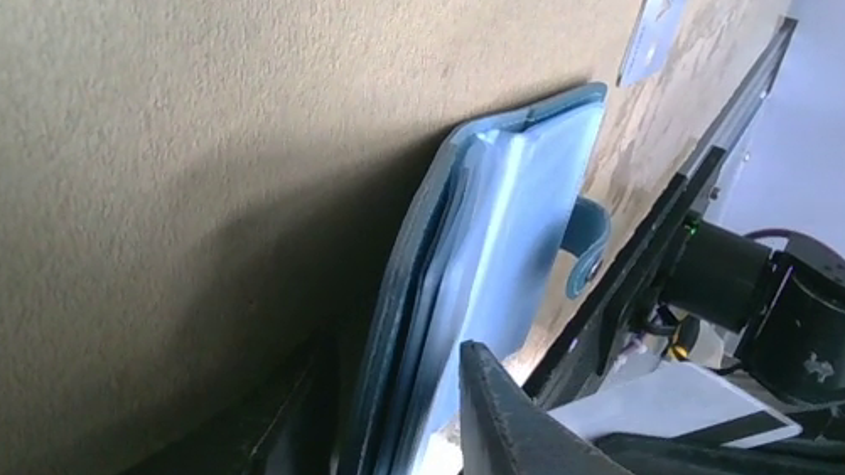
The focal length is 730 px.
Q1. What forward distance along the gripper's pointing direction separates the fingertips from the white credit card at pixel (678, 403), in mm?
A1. Approximately 24 millimetres

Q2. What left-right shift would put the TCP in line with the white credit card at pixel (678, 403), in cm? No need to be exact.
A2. Right by 8 centimetres

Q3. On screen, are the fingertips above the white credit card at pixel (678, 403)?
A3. Yes

